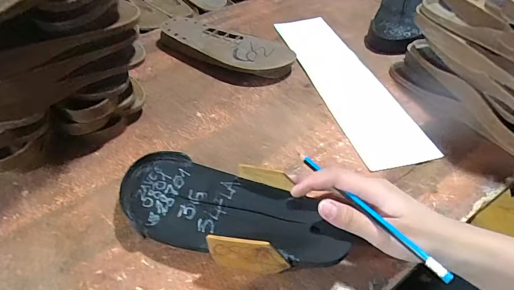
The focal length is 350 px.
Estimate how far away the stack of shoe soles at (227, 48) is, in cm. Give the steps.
Edge pixels: (160, 28), (293, 65)
Physical span ~ 23.5 cm
Span in pixels = sqrt((293 - 160)**2 + (65 - 28)**2) = 138 px
Distance = focal length * physical span / span in pixels = 350 * 23.5 / 138 = 59.6 cm
